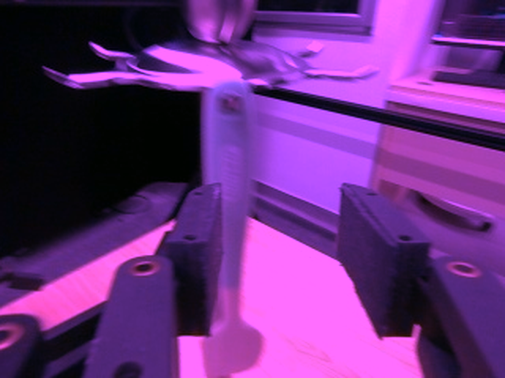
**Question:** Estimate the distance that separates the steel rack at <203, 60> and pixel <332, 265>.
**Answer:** ~54.3 cm.

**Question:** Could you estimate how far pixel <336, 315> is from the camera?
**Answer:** ~51.8 cm.

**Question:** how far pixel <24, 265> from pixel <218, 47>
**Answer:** ~164.9 cm.

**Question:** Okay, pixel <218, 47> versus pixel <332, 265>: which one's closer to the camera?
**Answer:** Pixel <218, 47>.

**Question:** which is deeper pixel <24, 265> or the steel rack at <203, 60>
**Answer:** Pixel <24, 265>.

